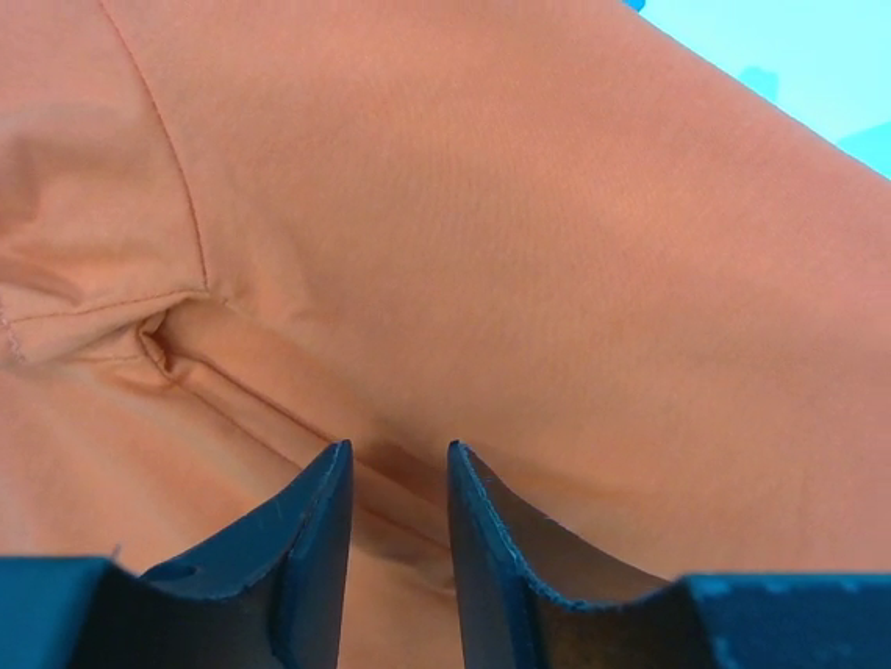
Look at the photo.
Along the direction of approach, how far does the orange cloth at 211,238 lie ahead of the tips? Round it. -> around 0.04 m
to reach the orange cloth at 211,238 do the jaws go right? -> no
